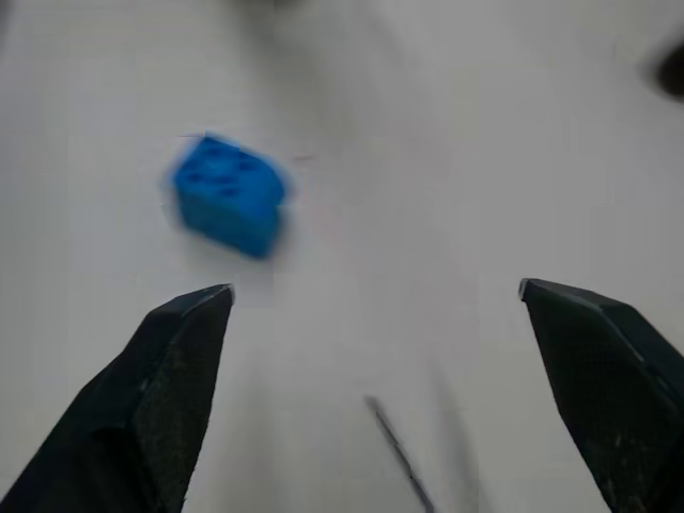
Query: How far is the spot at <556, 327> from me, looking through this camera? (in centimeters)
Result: 8.8
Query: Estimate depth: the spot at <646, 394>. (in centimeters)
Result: 6.2
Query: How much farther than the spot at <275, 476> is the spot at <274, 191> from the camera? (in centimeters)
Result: 5.7
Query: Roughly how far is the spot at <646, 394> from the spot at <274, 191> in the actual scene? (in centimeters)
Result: 15.9
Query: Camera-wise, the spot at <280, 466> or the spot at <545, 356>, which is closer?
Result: spot at <545, 356>
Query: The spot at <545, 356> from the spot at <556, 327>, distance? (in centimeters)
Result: 0.9
